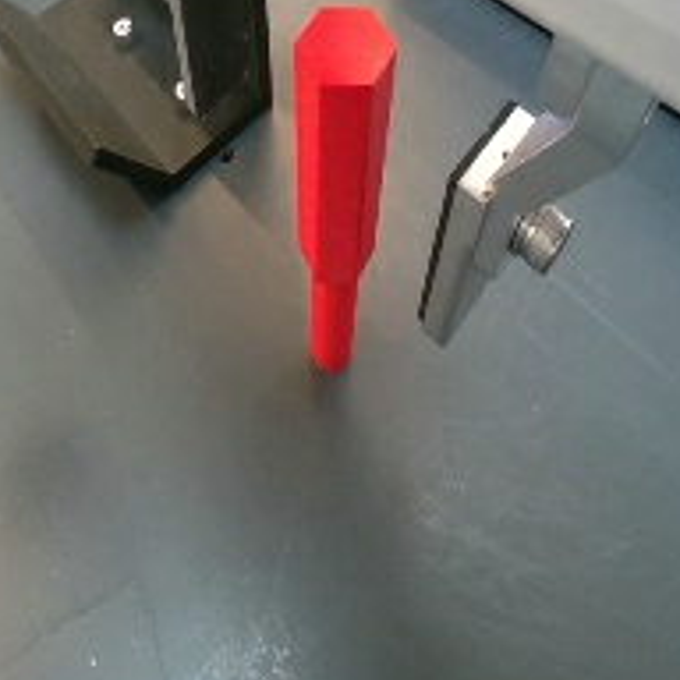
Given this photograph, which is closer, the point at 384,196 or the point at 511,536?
the point at 511,536

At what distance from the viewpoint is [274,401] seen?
19.5cm

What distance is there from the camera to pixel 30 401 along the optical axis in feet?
0.626

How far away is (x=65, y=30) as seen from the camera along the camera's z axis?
0.856 feet

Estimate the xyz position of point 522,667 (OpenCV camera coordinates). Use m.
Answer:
(0.052, 0.070, 0.167)

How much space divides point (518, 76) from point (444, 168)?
0.197 ft

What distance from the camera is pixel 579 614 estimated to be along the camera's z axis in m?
0.173

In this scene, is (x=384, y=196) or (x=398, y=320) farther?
(x=384, y=196)

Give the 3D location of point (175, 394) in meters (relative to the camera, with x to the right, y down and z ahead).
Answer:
(-0.059, 0.015, 0.194)

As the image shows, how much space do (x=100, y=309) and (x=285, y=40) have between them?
138mm

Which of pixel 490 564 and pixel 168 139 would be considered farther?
pixel 168 139

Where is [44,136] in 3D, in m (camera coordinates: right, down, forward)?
(-0.137, -0.071, 0.241)

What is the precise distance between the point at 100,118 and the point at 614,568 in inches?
8.68

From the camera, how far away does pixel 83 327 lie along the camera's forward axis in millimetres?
204

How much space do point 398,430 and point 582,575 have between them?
0.064m

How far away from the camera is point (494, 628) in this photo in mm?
170

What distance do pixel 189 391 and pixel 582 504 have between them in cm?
13.4

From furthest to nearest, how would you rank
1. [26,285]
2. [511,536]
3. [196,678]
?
1. [26,285]
2. [511,536]
3. [196,678]

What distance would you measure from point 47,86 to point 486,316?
18.1 cm

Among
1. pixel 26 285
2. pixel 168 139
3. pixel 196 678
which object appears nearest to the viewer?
pixel 196 678

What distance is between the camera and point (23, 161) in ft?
0.770

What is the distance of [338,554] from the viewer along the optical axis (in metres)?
0.176

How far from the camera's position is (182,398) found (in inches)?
7.65
